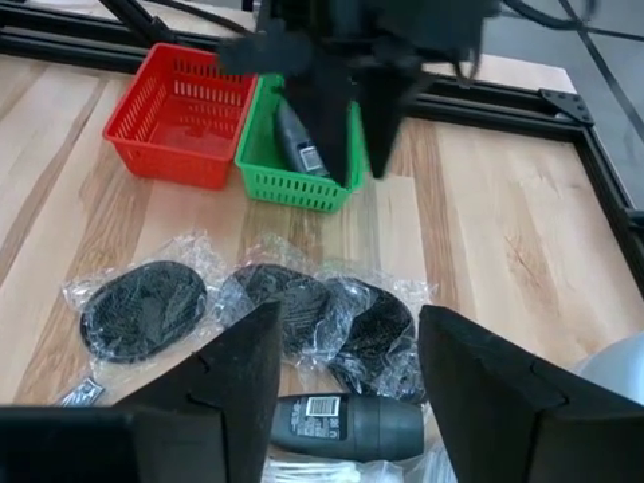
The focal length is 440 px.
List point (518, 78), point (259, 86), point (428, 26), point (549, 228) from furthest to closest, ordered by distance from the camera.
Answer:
1. point (518, 78)
2. point (549, 228)
3. point (259, 86)
4. point (428, 26)

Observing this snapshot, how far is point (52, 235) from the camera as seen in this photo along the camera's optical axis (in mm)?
363

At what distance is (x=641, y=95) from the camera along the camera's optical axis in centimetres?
257.3

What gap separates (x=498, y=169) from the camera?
1.694ft

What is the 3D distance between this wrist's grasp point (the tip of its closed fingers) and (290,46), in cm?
16.6

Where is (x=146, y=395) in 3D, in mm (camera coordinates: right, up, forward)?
(-25, -22, 60)

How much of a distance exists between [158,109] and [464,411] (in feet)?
1.51

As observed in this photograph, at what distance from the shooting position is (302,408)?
295mm

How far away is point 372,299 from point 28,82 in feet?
1.43

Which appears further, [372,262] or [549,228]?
[549,228]

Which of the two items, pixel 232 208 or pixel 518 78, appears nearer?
pixel 232 208

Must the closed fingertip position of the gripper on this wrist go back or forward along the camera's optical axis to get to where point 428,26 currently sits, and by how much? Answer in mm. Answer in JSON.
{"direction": "forward", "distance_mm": 119}

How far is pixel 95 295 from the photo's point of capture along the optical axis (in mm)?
334

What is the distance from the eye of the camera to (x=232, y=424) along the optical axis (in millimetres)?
62

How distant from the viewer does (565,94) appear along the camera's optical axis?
23.32 inches

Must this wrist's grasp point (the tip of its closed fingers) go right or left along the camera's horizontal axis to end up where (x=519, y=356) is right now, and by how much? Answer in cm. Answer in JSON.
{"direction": "right", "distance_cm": 2.7}

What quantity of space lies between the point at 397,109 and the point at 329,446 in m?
0.23

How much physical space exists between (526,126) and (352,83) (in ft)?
1.28

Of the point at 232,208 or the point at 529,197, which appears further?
the point at 529,197

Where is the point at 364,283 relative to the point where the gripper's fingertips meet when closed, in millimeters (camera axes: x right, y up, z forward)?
(29, -18, 268)

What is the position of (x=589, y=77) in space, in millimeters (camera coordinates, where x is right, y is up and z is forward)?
(1579, 971, 2593)

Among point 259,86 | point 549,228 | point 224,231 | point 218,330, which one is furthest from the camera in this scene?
point 549,228

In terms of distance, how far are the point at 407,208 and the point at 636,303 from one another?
24.4cm

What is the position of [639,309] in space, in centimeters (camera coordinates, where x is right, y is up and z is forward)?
(31.1, -6.6, 43.1)

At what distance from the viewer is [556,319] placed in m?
0.41

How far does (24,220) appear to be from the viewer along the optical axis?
1.199 feet
